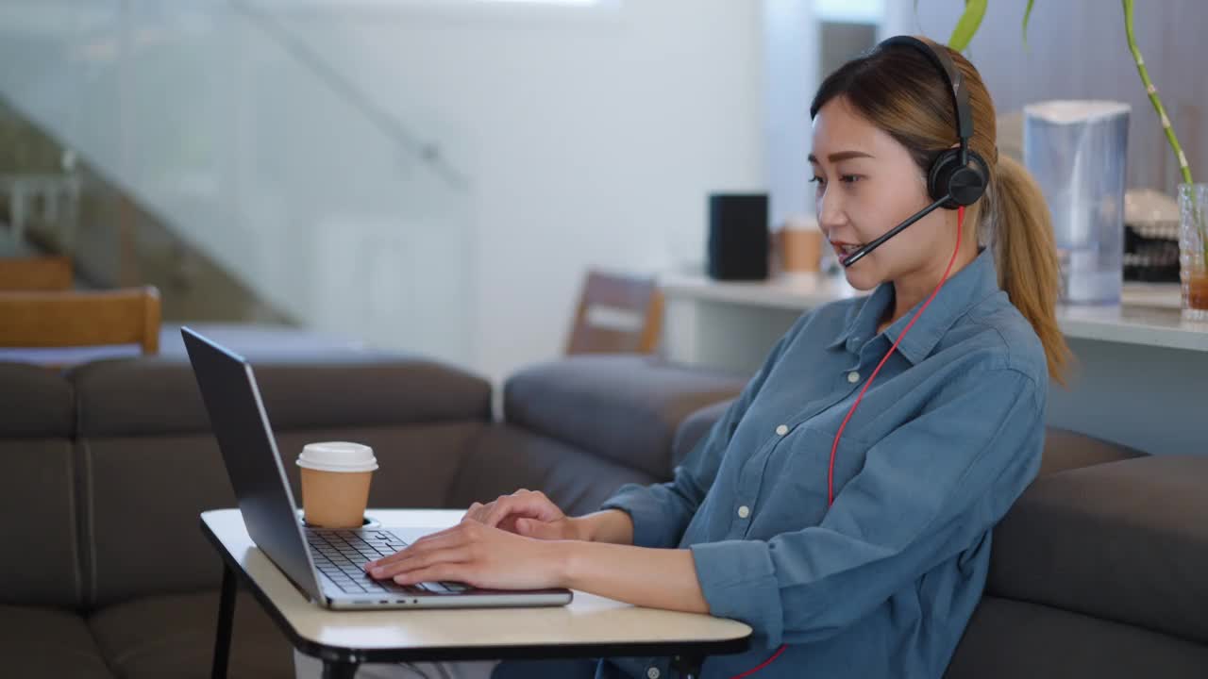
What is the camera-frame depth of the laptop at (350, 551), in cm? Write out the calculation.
Edge pixels: (180, 329), (570, 603)
True span across the view ≈ 40.3 cm
Apparent span = √((570 − 180)² + (603 − 329)²) = 477 px
Focal length ≈ 1320 px
Distance = focal length × true span ÷ apparent span = 1320 × 40.3 ÷ 477 = 111.5 cm
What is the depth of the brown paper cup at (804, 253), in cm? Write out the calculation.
Edge pixels: (801, 228), (801, 273)
True span across the view ≈ 8.8 cm
Apparent span = 273 − 228 = 45 px
Distance = focal length × true span ÷ apparent span = 1320 × 8.8 ÷ 45 = 258.1 cm
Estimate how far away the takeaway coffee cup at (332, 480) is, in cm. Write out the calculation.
Edge pixels: (337, 441), (337, 529)
True span across the view ≈ 8.7 cm
Apparent span = 529 − 441 = 88 px
Distance = focal length × true span ÷ apparent span = 1320 × 8.7 ÷ 88 = 130.5 cm
